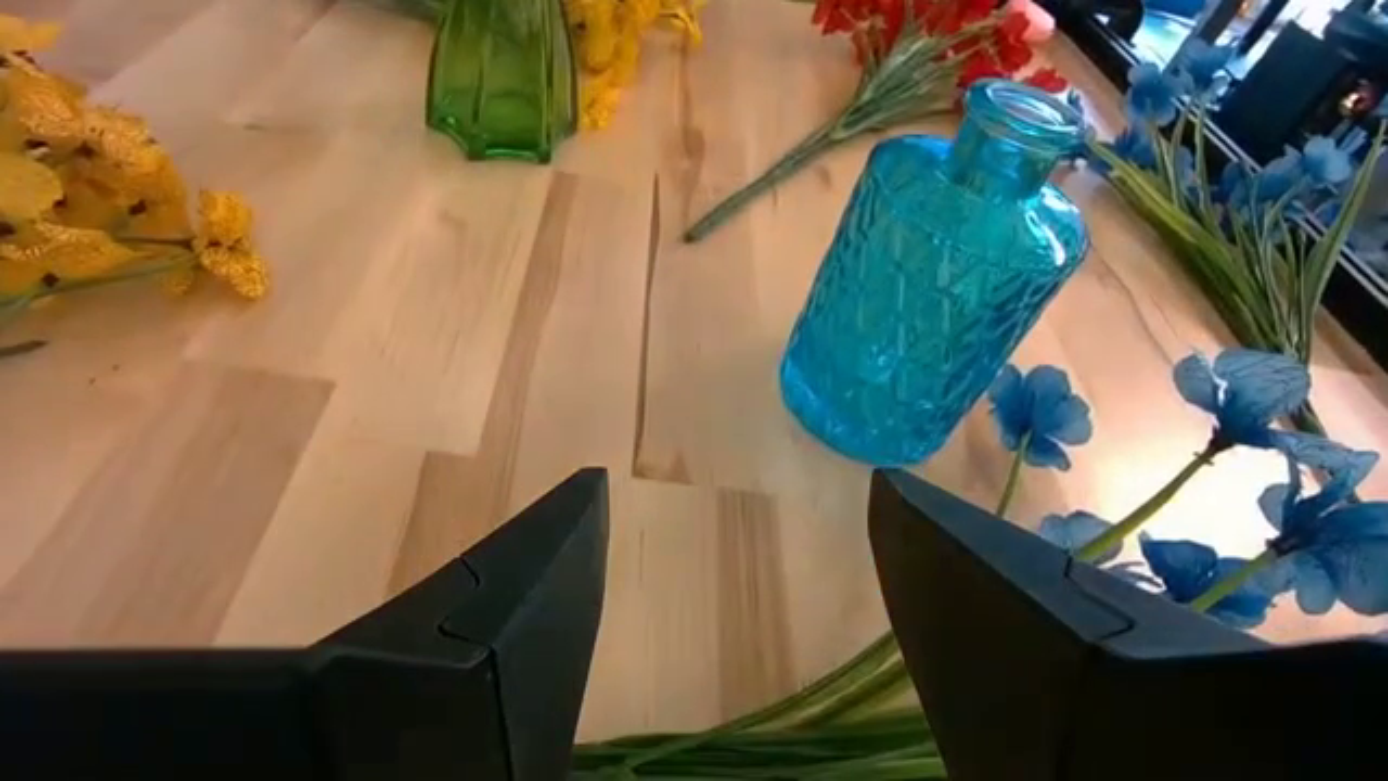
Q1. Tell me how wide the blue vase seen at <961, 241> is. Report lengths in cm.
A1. Around 5.7 centimetres, I'd say.

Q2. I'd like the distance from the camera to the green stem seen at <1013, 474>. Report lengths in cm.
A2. It's about 22.6 centimetres away.

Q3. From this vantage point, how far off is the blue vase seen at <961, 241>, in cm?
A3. Roughly 17.3 centimetres from the viewpoint.

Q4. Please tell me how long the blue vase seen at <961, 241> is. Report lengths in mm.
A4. Roughly 112 millimetres at its longest.

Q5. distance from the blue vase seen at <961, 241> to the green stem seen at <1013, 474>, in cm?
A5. About 9.1 centimetres.

